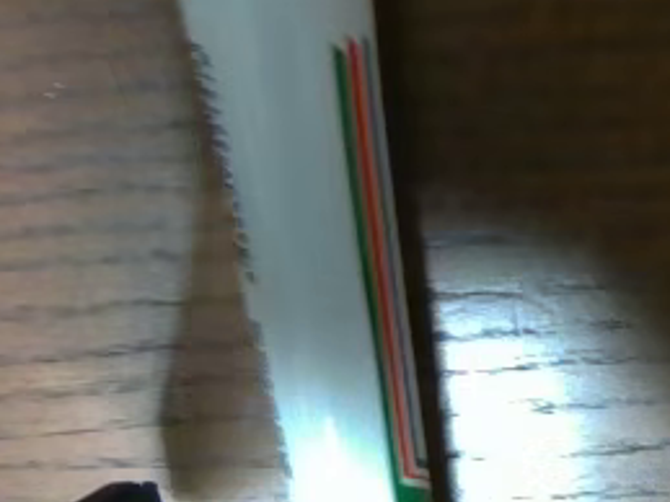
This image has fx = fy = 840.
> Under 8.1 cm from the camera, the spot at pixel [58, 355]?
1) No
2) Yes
1) No
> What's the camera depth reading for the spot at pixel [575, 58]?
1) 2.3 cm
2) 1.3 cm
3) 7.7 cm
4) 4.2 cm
3) 7.7 cm
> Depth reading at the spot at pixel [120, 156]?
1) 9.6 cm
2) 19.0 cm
1) 9.6 cm
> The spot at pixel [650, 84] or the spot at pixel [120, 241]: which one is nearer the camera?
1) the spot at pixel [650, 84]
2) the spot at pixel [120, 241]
1) the spot at pixel [650, 84]
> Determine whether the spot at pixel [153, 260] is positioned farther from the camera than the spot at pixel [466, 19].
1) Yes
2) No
1) Yes
